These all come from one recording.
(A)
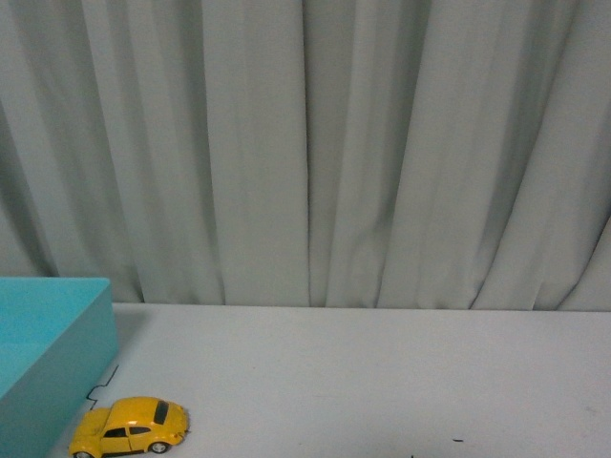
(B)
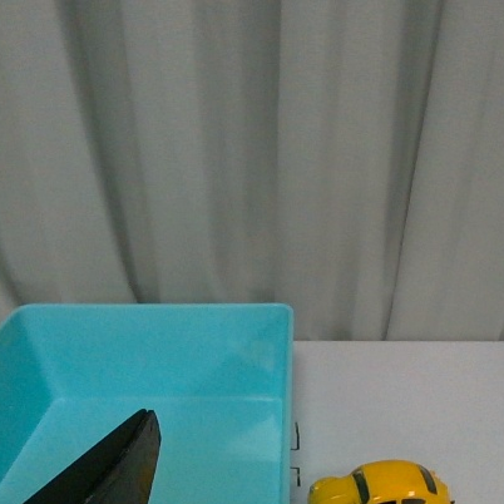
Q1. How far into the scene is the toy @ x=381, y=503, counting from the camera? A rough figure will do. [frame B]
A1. 35 centimetres.

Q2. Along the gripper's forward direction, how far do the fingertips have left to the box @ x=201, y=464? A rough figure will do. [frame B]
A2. 22 centimetres.

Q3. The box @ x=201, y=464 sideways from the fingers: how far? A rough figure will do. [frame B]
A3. Left: 10 centimetres.

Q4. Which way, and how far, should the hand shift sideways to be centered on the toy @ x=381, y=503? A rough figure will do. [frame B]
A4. Right: 4 centimetres.

